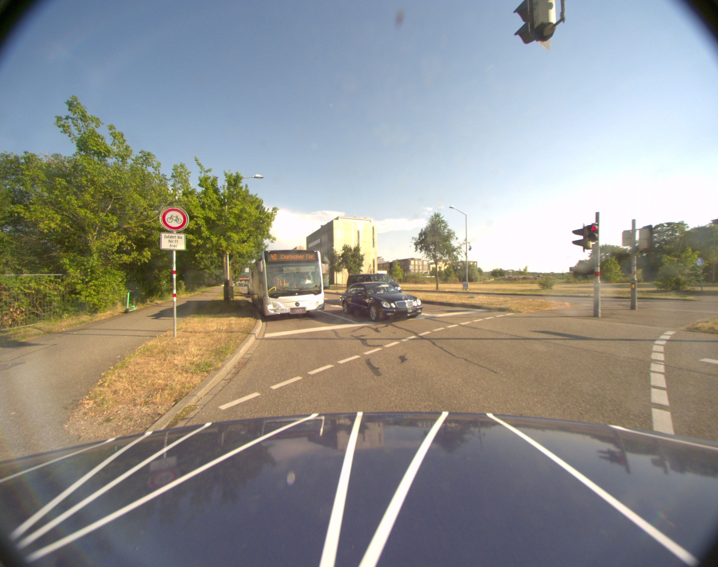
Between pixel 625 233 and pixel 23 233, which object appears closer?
pixel 625 233

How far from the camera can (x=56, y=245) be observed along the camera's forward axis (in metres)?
11.6

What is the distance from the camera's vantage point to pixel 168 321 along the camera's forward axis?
35.1 ft

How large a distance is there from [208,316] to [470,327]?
11.2 m

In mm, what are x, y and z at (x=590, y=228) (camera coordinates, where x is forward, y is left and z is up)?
(8334, -7595, 1907)

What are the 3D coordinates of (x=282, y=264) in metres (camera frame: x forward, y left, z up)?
(10.33, 3.18, 0.88)

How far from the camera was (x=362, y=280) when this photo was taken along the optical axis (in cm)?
1724

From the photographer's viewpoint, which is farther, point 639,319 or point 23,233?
point 23,233

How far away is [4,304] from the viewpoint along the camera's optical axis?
854cm

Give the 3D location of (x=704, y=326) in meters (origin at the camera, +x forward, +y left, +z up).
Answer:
(7.01, -9.55, -1.11)

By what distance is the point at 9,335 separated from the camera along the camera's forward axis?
830 cm

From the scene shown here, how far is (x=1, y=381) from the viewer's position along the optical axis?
434cm

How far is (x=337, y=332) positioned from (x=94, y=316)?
1109 cm

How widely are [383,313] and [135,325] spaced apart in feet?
31.6

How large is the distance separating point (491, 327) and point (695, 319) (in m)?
6.64

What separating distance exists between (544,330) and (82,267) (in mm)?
17338

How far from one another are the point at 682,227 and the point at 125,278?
101 metres

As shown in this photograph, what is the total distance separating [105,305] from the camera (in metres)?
10.8

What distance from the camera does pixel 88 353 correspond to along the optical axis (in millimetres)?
5966

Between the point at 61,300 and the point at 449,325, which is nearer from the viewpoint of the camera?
the point at 449,325

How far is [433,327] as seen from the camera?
825 cm

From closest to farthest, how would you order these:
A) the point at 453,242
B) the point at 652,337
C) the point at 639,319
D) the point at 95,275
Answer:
the point at 652,337
the point at 639,319
the point at 95,275
the point at 453,242

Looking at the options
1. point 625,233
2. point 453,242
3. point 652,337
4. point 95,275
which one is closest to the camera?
point 652,337
